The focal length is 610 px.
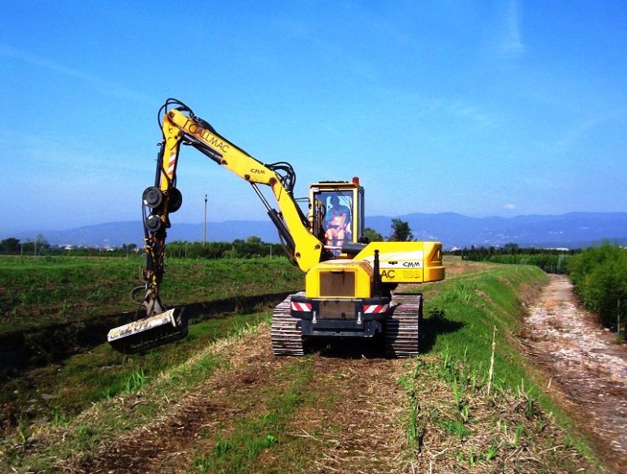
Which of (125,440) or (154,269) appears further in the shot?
(154,269)

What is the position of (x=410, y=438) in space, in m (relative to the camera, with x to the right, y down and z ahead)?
(0.99, 2.07, 6.23)

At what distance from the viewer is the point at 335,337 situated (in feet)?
37.7

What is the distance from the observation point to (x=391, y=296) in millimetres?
12516

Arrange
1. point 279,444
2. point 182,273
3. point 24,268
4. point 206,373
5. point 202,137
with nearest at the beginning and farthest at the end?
point 279,444, point 206,373, point 202,137, point 24,268, point 182,273

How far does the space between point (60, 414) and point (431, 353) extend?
22.1 feet

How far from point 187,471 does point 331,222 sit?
267 inches

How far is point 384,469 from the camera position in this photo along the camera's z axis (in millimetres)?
5832

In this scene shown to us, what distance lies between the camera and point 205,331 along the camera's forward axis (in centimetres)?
1941

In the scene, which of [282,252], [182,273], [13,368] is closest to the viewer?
[13,368]

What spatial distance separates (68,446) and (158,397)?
6.45 feet

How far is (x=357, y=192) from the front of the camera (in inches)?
457

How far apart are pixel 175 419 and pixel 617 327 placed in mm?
16886

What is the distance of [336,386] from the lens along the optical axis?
884 centimetres

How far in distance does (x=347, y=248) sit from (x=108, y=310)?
12.7 m

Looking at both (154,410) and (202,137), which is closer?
(154,410)

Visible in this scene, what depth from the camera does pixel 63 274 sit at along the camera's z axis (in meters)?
24.0

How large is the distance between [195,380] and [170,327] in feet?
3.14

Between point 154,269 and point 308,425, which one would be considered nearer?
point 308,425

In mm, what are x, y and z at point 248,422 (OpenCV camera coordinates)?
(-764, 2178, 7145)

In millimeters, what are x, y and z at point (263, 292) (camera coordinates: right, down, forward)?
(-2598, 2852, 31391)

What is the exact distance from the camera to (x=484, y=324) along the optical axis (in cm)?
1638

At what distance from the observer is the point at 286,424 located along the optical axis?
7051 mm
